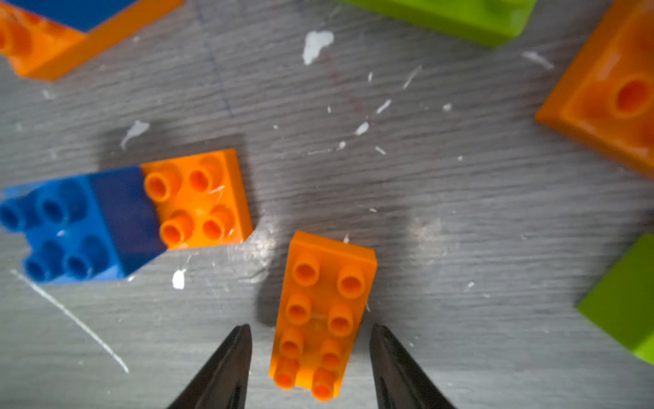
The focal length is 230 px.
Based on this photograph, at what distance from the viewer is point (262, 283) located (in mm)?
98

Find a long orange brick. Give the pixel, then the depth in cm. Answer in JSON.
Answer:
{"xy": [326, 311], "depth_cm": 8.4}

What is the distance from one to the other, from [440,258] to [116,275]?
110 mm

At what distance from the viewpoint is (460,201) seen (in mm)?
77

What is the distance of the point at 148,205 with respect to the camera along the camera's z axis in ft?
0.267

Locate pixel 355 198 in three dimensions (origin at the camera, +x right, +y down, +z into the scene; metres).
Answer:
(0.013, -0.002, 0.082)

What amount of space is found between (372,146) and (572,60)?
0.057 m

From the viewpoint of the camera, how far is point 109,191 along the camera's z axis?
7.1cm

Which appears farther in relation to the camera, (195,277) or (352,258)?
(195,277)

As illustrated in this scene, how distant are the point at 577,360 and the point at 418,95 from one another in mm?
111

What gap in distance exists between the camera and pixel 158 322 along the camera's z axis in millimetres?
113

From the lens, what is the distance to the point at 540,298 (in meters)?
0.083

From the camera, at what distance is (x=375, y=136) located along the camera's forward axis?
0.075m

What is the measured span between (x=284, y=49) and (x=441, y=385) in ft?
0.452

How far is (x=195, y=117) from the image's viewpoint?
82 millimetres

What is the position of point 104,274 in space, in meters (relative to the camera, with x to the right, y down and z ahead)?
(-0.069, 0.021, 0.074)

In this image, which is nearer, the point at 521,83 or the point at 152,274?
the point at 521,83
